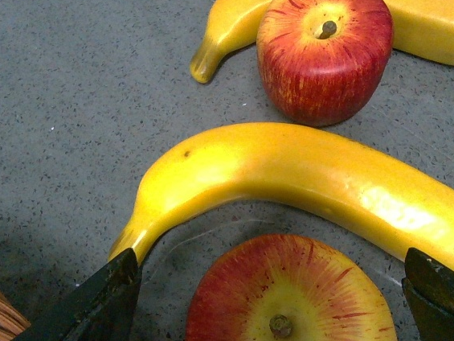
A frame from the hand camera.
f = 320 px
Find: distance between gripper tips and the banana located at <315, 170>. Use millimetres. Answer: 59mm.
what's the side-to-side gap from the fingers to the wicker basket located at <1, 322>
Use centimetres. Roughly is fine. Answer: Left 9cm.
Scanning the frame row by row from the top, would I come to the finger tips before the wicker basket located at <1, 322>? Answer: Yes.
